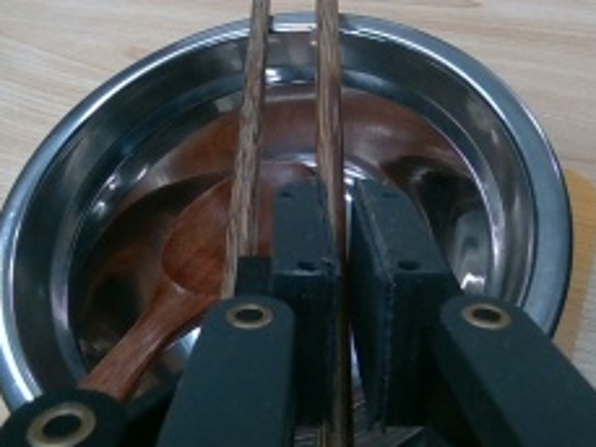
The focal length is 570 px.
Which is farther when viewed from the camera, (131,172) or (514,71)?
(514,71)

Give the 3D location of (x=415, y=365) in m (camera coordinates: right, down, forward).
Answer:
(0.016, 0.019, 0.078)

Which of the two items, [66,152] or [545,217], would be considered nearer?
[545,217]

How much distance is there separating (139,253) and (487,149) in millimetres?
100

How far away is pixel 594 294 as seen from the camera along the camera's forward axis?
15.9cm

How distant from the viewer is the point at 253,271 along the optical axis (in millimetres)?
85

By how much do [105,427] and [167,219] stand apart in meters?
0.12

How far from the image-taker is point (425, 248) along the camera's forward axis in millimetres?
81

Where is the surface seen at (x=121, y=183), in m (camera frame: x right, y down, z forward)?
(-0.053, -0.012, 0.169)

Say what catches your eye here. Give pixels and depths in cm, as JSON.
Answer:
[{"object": "round stainless-steel bowl", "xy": [532, 201], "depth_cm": 12.2}, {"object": "reddish-brown wooden spoon", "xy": [173, 268], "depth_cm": 14.3}]

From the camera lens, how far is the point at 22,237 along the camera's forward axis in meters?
0.14

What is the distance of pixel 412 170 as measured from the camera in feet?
0.54

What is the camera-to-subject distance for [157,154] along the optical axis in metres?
0.17

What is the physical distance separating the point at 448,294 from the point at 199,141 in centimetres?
12.0

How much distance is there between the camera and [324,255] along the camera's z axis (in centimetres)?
8.0

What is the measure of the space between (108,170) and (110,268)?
0.097 feet

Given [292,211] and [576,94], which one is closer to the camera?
[292,211]

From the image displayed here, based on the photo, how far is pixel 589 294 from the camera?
0.16 metres
